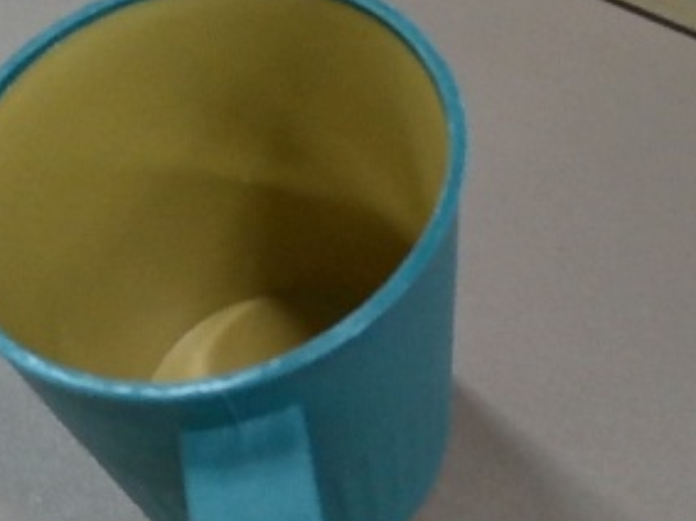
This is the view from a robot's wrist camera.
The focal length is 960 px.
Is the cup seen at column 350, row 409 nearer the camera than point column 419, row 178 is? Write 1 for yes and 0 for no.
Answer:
1
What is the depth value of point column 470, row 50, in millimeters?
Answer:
The depth is 292 mm.
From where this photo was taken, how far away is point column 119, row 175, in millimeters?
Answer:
It's about 188 mm away.
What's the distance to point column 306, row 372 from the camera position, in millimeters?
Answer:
I'd say 125 mm.
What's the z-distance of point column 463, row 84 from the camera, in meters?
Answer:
I'd say 0.285 m.
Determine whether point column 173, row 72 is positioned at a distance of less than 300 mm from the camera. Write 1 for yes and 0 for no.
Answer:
1
